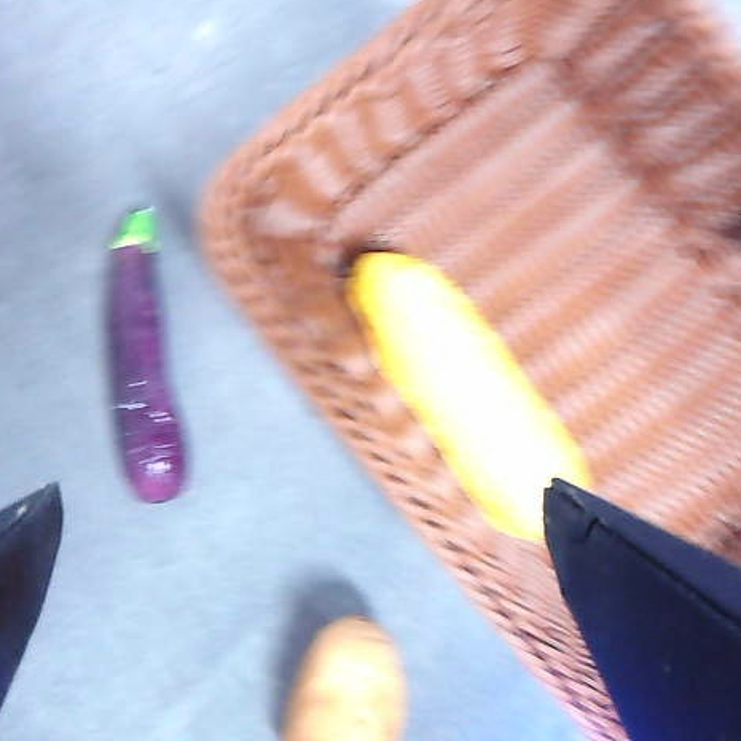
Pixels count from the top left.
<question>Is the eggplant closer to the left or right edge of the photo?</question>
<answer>left</answer>
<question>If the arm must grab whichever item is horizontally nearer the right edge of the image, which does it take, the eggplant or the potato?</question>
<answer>the potato</answer>
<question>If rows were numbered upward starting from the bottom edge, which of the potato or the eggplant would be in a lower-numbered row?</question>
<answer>the potato</answer>
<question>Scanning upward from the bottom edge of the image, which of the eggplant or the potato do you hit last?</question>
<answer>the eggplant</answer>
